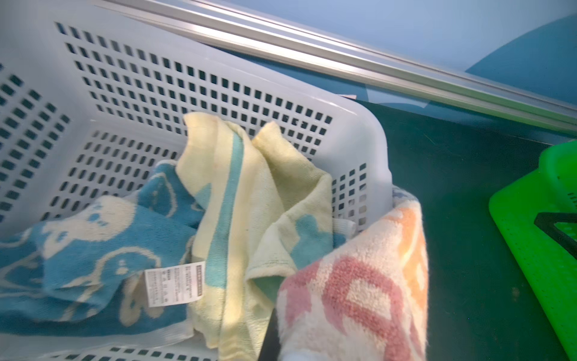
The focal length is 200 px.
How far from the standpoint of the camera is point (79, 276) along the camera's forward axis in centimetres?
13.6

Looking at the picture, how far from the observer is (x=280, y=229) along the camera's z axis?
17.9cm

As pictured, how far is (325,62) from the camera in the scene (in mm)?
257

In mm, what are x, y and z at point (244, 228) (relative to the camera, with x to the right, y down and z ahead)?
(-38, 28, 191)

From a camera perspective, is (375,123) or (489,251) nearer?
(375,123)

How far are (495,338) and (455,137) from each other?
304 millimetres

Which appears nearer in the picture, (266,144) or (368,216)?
(368,216)

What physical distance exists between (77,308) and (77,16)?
0.21 m

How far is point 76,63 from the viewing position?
7.36 inches

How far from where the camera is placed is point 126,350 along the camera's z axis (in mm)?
169

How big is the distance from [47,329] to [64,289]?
4.0 centimetres

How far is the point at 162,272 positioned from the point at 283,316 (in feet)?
0.42

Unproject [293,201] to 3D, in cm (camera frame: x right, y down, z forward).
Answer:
(1.0, 0.4, 22.4)

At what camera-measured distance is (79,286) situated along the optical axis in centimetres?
13.8

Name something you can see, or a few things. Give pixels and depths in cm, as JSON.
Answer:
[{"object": "white basket", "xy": [187, 78], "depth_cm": 18.3}, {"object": "blue-and-cream towel", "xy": [78, 250], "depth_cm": 13.7}, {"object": "pale yellow towel", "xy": [249, 193], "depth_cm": 19.7}]

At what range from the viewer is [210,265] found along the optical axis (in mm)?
181

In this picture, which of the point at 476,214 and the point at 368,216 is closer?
the point at 368,216

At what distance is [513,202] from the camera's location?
11.71 inches
